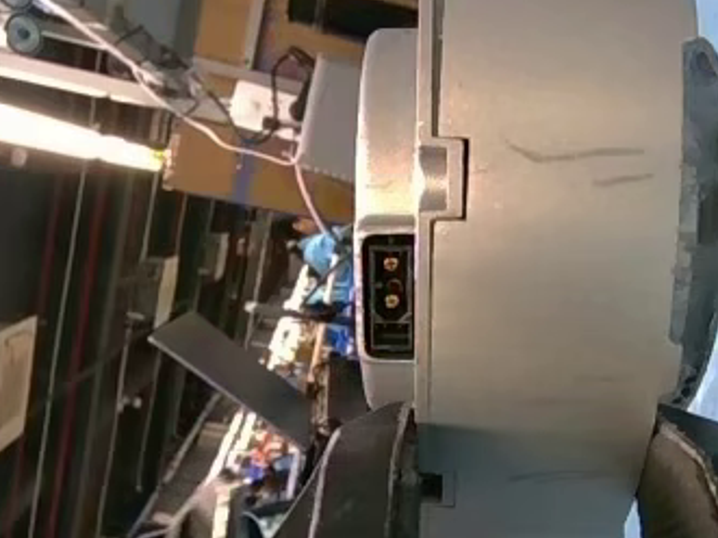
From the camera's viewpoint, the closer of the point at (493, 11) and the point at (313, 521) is the point at (313, 521).
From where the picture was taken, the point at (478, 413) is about 8.9 centimeters away.
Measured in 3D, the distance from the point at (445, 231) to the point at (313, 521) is 3.2 centimeters.
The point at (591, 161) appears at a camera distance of 8.6 centimeters.
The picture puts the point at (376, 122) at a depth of 10.5 centimeters.
